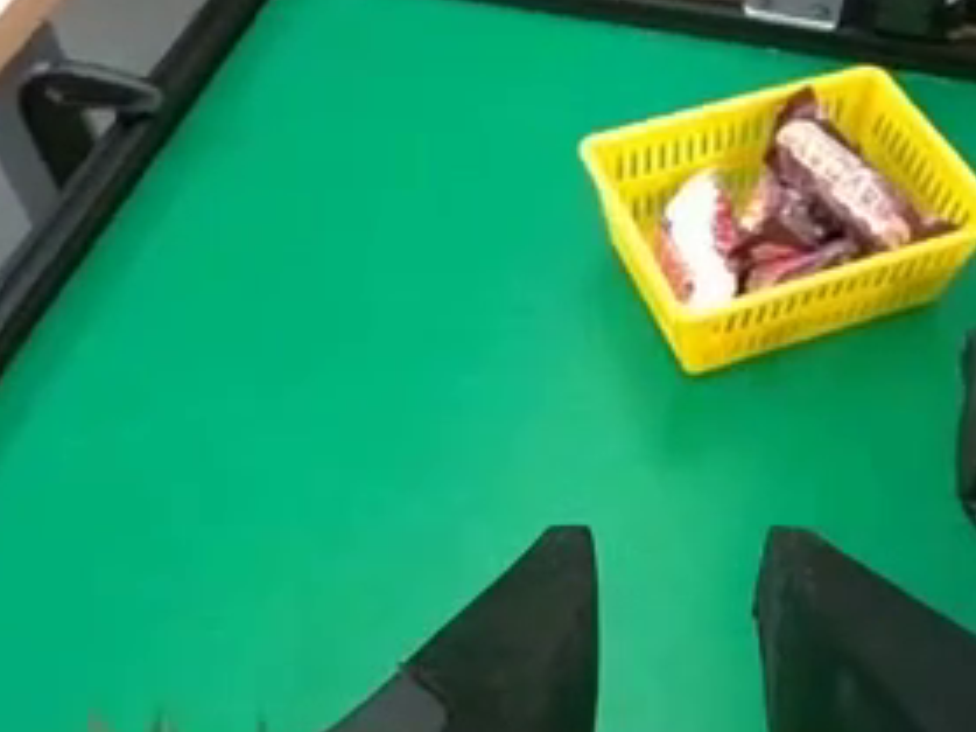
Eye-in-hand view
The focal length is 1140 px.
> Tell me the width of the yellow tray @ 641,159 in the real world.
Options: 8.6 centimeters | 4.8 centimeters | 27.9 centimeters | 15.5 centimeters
15.5 centimeters
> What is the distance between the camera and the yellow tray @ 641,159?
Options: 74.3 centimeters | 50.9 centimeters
50.9 centimeters
